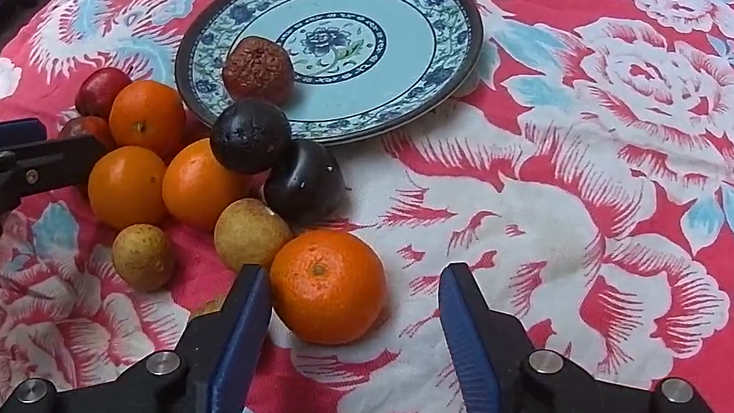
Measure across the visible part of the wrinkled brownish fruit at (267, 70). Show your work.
Real span ≈ 2.9 cm
Edge pixels: (224, 64), (293, 74)
Apparent span = sqrt((293 - 224)^2 + (74 - 64)^2) = 70 px
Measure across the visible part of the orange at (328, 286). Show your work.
Real span ≈ 3.3 cm
Edge pixels: (328, 230), (328, 344)
Apparent span = 344 - 230 = 114 px
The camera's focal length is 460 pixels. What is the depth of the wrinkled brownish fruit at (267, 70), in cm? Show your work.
Depth = focal length * real span / apparent span = 460 * 2.9 / 70 = 19.1 cm
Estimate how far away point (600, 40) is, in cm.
21.5
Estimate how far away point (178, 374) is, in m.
0.072
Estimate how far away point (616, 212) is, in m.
0.151
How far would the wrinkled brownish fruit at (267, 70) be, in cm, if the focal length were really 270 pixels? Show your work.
Depth = focal length * real span / apparent span = 270 * 2.9 / 70 = 11.2 cm
